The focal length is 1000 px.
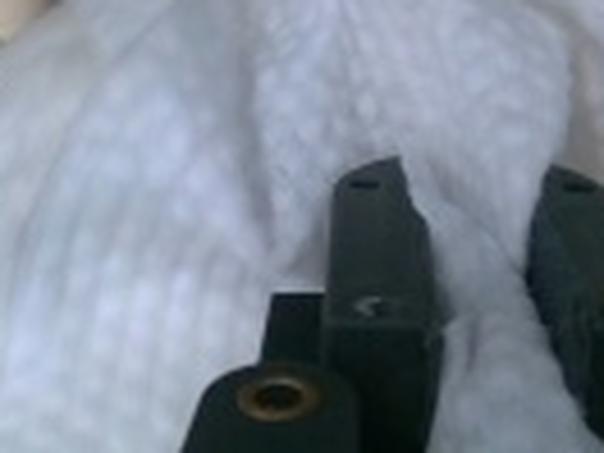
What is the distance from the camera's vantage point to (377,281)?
81mm

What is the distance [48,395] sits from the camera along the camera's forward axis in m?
0.088

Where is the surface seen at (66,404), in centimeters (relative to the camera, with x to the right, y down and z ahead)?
(-2.0, 1.5, 8.8)

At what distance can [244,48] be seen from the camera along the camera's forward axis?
0.112m

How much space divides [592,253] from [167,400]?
0.129ft

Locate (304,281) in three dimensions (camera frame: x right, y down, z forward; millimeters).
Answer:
(0, 5, 97)

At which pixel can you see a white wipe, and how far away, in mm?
[308, 75], 109 mm

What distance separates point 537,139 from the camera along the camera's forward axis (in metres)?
0.101

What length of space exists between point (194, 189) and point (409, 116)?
0.025 metres

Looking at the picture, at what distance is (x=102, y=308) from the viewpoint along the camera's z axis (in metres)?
0.091

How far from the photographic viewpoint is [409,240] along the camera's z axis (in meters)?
0.087

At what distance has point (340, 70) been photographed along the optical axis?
0.359 ft

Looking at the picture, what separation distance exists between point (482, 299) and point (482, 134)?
2.2 centimetres

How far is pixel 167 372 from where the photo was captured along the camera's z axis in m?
0.090
